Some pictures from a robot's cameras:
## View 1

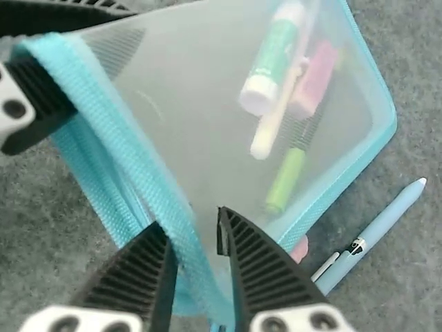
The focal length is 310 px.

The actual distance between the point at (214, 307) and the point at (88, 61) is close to 10.8 cm.
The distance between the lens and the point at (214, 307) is 12.9 cm.
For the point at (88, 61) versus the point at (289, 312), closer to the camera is the point at (289, 312).
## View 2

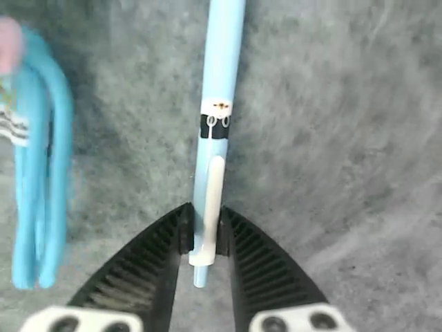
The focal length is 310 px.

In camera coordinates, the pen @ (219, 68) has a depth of 10.1 cm.
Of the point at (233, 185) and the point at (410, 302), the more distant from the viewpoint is the point at (410, 302).
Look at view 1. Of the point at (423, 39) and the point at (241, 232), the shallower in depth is the point at (241, 232).
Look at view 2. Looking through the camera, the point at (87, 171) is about 12.2 cm away.
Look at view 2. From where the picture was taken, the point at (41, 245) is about 12.4 cm away.
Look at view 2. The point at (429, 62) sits 11.0 cm from the camera.
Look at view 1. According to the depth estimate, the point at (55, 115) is 10.6 cm from the camera.
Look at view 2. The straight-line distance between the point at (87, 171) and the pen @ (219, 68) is 6.6 cm.
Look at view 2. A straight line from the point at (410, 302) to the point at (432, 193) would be 5.6 cm long.
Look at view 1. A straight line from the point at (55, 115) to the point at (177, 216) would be 5.4 cm long.
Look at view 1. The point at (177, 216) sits 11.6 cm from the camera.
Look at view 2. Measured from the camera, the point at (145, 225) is 13.1 cm away.
